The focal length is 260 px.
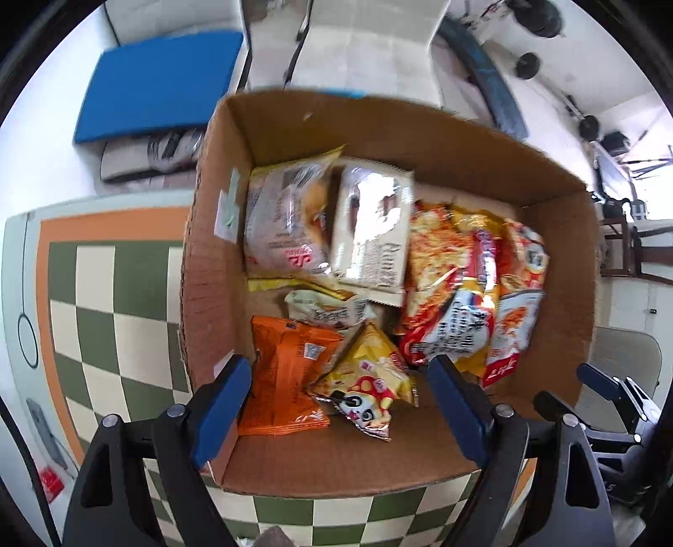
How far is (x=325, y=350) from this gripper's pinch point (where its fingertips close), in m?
0.076

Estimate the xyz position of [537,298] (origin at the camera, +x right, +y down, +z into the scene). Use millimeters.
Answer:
(209, 13, 214)

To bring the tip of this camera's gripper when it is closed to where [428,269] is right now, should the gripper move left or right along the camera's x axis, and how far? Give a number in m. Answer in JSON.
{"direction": "right", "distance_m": 0.073}

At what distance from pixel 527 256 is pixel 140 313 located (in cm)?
38.9

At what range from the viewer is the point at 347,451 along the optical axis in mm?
175

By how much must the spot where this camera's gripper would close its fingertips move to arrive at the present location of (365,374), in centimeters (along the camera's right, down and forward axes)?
(2.1, 3.5, 6.4)

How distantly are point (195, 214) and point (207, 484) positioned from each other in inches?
11.92

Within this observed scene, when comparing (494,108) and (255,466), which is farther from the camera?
(494,108)

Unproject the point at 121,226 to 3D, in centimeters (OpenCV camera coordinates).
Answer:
(-23.4, -6.3, 20.0)

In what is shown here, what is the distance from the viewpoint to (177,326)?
0.698 ft

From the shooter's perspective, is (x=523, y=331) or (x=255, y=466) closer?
(x=255, y=466)

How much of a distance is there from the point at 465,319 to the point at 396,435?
0.117 metres

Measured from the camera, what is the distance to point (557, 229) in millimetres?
202

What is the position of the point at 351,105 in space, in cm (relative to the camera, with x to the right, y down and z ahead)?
(0.8, -11.7, 13.9)

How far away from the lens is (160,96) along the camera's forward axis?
0.377 metres

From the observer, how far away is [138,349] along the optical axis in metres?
0.202

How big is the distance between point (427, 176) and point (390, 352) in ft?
0.538

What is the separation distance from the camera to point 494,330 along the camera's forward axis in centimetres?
21.9

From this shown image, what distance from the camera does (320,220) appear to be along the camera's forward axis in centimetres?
19.8

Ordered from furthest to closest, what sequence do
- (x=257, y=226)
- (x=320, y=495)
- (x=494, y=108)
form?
(x=494, y=108)
(x=257, y=226)
(x=320, y=495)

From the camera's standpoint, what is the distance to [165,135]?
46.7 cm

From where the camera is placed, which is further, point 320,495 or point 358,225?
point 358,225

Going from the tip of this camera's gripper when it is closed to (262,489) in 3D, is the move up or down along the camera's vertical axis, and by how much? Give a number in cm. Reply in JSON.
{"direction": "down", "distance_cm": 9.9}

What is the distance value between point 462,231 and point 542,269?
4.21 inches

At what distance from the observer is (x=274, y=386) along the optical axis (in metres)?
0.192

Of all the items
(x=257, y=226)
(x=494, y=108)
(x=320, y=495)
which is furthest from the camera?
(x=494, y=108)

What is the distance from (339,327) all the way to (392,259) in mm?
69
